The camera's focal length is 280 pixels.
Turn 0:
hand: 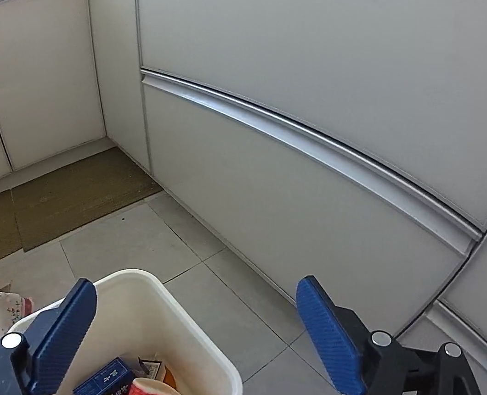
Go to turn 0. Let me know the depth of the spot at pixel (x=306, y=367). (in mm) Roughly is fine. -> 492mm
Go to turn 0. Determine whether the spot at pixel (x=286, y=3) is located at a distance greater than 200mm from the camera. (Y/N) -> Y
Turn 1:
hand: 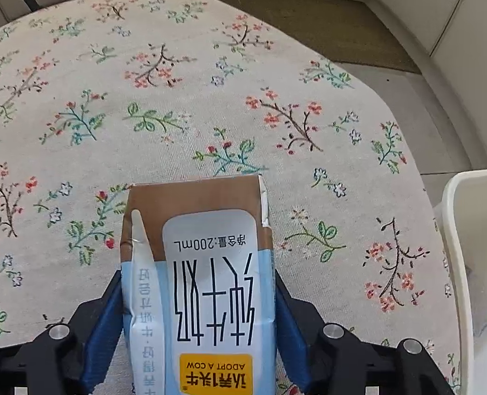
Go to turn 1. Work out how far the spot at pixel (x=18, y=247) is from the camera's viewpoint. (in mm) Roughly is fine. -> 131mm
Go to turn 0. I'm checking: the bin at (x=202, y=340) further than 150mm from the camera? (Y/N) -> Y
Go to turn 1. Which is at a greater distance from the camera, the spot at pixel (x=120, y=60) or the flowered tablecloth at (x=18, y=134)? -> The spot at pixel (x=120, y=60)
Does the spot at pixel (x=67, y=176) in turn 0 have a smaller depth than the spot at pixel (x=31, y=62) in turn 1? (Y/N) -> N
